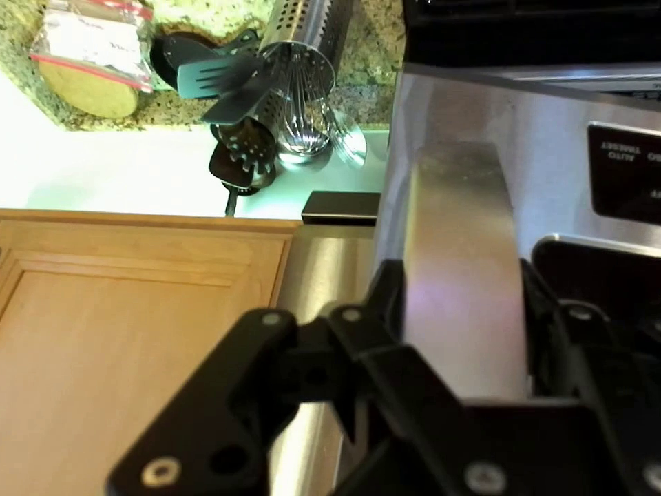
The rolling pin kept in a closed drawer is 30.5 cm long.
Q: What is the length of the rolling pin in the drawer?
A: The rolling pin is 30.5 cm long.
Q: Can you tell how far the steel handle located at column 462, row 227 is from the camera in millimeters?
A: 160
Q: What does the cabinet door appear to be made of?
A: It appears to be made of light-coloured wood.
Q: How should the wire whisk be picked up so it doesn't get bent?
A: By its handle, not the wires
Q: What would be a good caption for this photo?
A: A black gripper closes around a shiny metal bar on a kitchen appliance.
